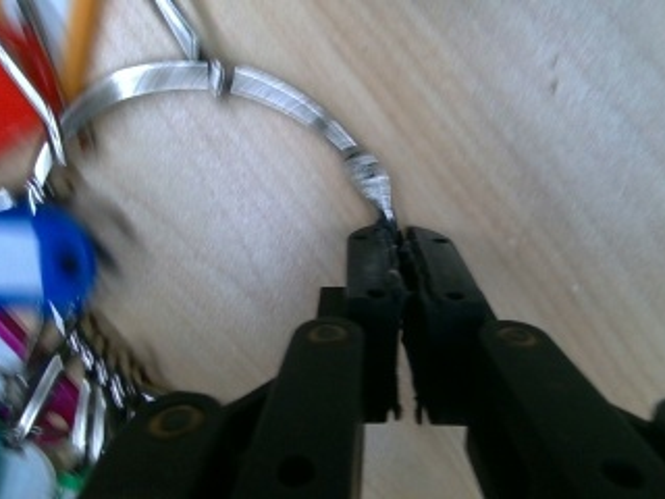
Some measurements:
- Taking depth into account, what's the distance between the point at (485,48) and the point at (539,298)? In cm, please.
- roughly 6.0 cm
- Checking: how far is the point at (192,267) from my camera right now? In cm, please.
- roughly 11.3 cm
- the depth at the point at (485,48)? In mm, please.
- roughly 93 mm
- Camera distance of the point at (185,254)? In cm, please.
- roughly 11.2 cm
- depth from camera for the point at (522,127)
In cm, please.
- roughly 9.8 cm
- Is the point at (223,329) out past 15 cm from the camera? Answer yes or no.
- no
